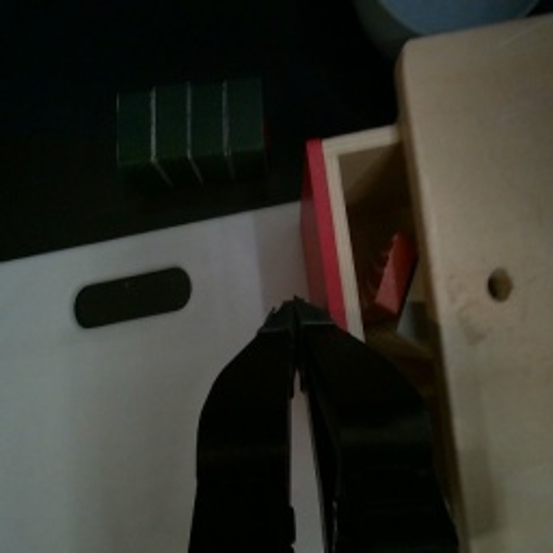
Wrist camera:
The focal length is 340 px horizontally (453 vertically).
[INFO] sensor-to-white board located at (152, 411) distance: 8.9 inches
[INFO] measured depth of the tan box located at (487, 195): 4.9 inches
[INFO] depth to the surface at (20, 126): 10.0 inches
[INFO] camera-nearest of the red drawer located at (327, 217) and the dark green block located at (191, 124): the red drawer
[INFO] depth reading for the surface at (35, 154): 9.9 inches
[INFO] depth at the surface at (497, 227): 4.9 inches
